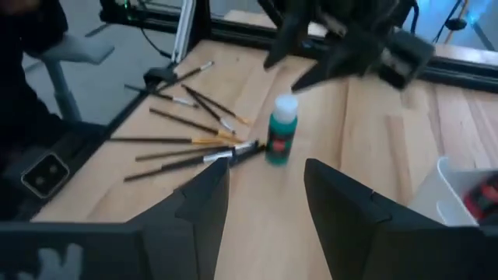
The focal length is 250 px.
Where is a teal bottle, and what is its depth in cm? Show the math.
Location: (282, 127)
Opposite edges: (269, 127), (294, 132)
Size in the image = √((294 − 269)² + (132 − 127)²) = 25 px
Physical size ≈ 3.1 cm
Depth = focal length × physical size / size in the image = 250 × 3.1 / 25 = 31.0 cm
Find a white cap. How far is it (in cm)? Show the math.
Location: (285, 101)
Opposite edges: (283, 123), (287, 94)
Size in the image = √((287 − 283)² + (123 − 94)²) = 29 px
Physical size ≈ 3.3 cm
Depth = focal length × physical size / size in the image = 250 × 3.3 / 29 = 28.4 cm
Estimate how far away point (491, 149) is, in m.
0.380
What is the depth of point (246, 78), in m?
0.486
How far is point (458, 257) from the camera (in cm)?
3.8
